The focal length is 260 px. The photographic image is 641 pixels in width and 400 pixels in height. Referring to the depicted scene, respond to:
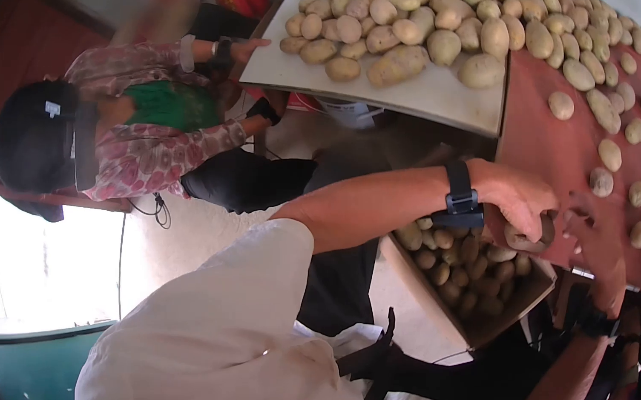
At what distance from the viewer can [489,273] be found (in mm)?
540

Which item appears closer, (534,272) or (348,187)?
(348,187)

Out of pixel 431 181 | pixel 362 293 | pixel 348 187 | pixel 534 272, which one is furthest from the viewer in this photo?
pixel 534 272

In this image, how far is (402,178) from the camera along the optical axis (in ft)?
0.877

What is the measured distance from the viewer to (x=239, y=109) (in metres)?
1.002

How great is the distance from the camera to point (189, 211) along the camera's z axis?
1082mm

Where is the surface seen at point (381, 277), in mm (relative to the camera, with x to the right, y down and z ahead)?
(189, 246, 789)

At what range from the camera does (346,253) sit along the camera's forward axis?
37.4 cm

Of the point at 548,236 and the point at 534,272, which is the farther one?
the point at 534,272

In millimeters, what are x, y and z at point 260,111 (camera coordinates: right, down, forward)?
(-154, -222, 627)

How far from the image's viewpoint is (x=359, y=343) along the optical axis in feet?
1.327

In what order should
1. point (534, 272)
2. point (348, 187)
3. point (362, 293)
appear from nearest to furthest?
point (348, 187)
point (362, 293)
point (534, 272)

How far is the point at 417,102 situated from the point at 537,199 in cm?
27.3

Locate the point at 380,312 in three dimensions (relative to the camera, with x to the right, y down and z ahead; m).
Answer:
(0.191, 0.370, 0.786)

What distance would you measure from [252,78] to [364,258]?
48.0 centimetres

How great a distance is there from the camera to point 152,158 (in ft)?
1.478

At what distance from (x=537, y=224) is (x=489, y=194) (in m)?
0.089

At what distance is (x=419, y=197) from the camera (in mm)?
269

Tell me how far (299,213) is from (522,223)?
0.264 m

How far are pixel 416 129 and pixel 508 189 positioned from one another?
2.221ft

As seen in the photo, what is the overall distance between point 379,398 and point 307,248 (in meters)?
0.283

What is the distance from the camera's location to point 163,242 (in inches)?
46.16
